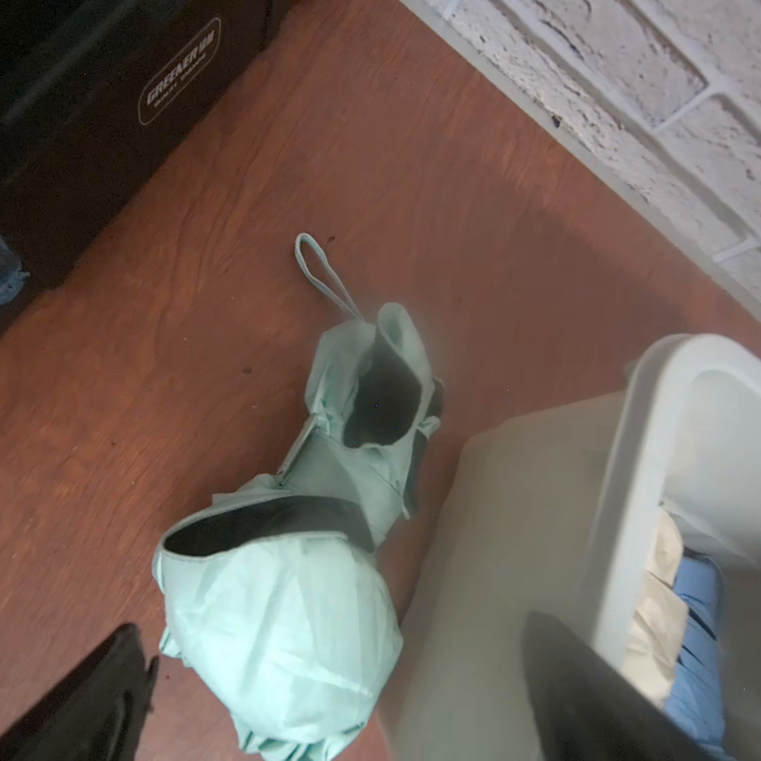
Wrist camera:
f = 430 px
**To centre the blue umbrella at (696, 659) by trimming the frame, which side should I trim, left or right? Answer in JSON.**
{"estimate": "left"}

**If both were identical tools, which would look smaller to this wrist camera, the mint umbrella at (284, 647) or the blue umbrella at (696, 659)? Answer in JSON.**
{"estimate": "the blue umbrella"}

**In image pixel coordinates, with x growing rightward, does the blue umbrella at (696, 659) have a larger x value than the mint umbrella at (284, 647)? Answer in JSON.**
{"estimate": "yes"}

